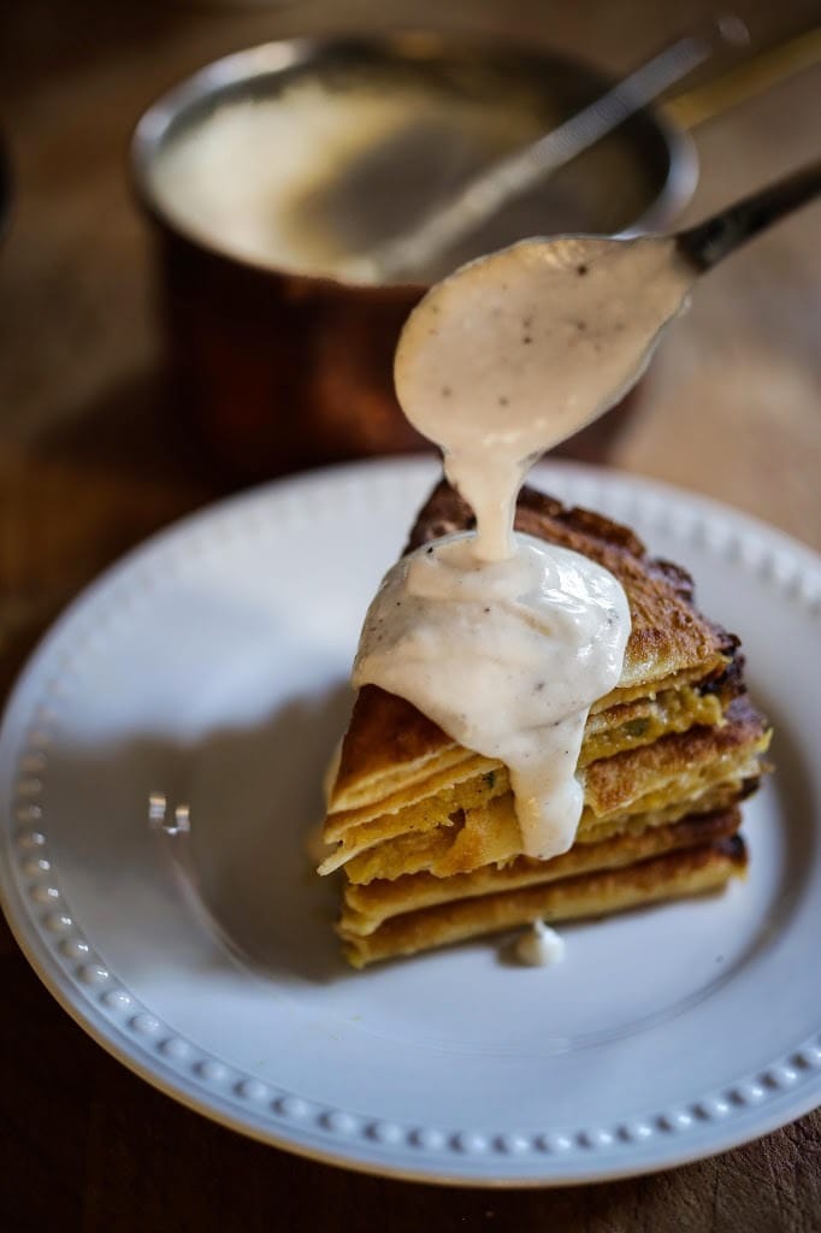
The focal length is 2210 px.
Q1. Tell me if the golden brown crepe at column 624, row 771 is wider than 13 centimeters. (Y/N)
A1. N

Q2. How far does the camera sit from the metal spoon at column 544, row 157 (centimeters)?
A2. The camera is 61.8 centimeters from the metal spoon at column 544, row 157.

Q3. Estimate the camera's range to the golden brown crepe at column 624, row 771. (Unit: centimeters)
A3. 46.0 centimeters.

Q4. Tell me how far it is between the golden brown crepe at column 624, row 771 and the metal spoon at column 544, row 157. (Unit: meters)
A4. Just about 0.226 meters.

